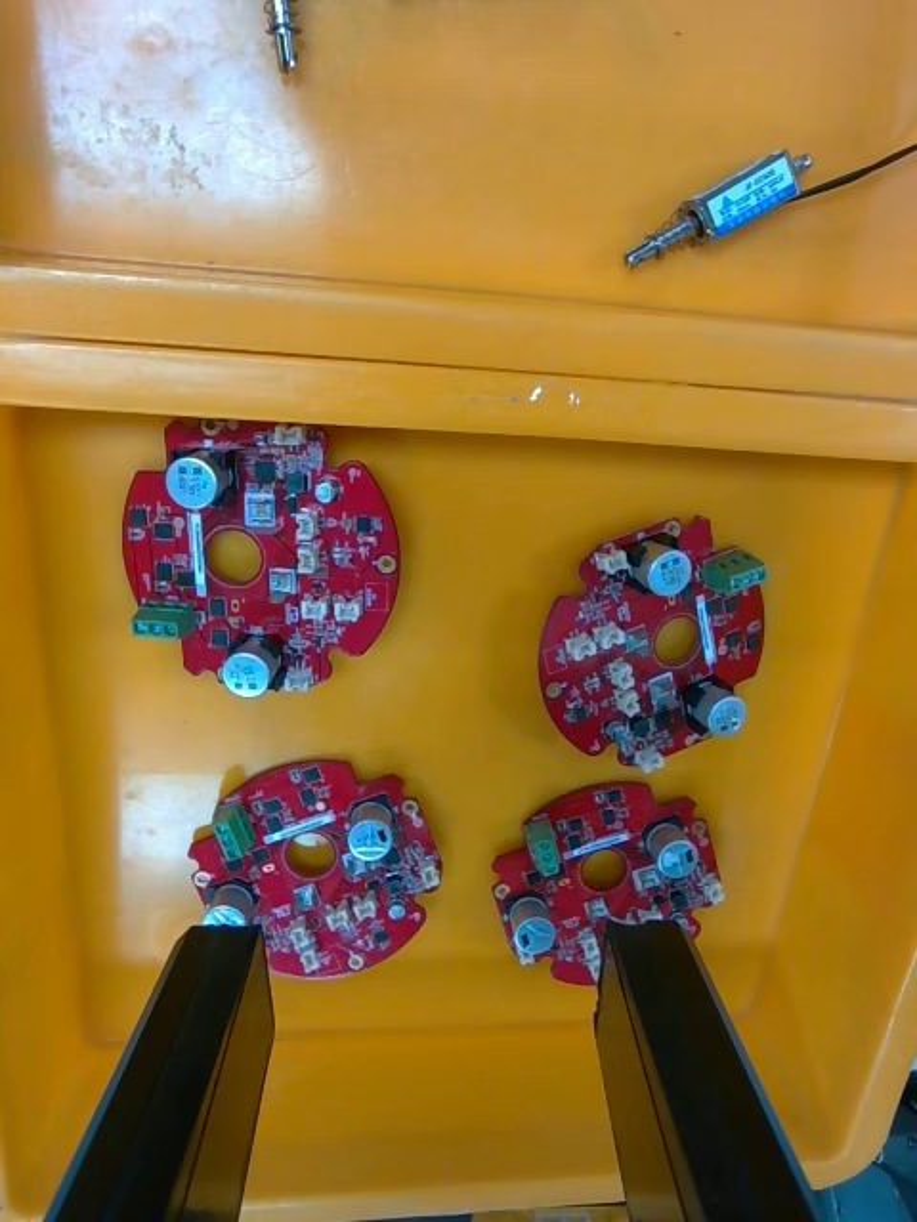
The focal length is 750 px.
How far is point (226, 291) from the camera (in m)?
0.17
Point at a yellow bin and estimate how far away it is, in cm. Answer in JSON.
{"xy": [438, 243], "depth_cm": 22.6}
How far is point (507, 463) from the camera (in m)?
0.25
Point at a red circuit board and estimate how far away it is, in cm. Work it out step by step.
Position in the image: (730, 638)
Edges: (552, 718), (716, 592)
Apparent span = sqrt((716 - 552)^2 + (718 - 592)^2) = 207 px
True span: about 7.5 cm
Depth = focal length * true span / apparent span = 750 * 7.5 / 207 = 27.2 cm
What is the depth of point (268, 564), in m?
0.24
